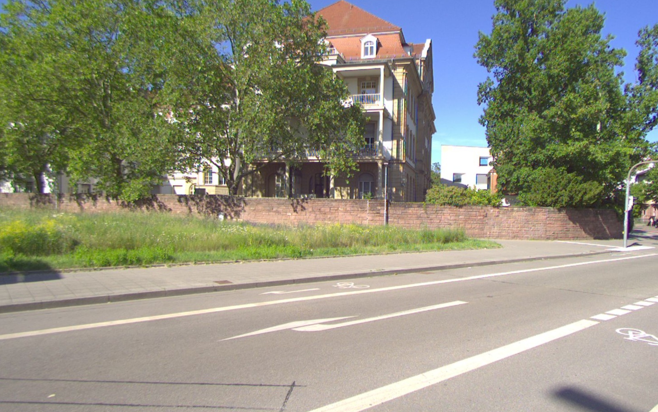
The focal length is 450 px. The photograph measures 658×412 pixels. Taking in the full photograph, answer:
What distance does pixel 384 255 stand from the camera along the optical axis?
1585 cm

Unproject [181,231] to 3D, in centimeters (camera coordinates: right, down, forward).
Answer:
(-496, 82, 1516)

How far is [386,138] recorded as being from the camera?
140 feet

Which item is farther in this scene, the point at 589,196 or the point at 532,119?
the point at 532,119

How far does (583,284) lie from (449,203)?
63.7ft

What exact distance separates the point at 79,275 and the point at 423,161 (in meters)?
46.7

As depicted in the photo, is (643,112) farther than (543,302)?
Yes

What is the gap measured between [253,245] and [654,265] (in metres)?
14.1

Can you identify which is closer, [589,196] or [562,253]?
[562,253]

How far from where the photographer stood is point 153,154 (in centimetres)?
2928

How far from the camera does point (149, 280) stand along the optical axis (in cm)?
946

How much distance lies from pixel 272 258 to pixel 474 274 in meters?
5.91

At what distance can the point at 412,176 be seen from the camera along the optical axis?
160ft

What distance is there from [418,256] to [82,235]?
420 inches

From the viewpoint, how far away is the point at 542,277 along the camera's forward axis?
11.8 m

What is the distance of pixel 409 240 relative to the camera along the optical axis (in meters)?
20.3

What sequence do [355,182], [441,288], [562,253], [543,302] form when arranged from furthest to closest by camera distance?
[355,182] → [562,253] → [441,288] → [543,302]

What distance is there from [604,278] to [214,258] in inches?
422

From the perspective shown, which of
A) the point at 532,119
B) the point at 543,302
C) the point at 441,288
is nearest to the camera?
the point at 543,302

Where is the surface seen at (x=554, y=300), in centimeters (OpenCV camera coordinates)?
(432, 175, 840)

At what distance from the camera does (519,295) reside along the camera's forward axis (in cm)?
899

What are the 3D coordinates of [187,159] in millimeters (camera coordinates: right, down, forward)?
(-11533, -3608, 37083)

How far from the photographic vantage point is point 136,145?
28.9 m
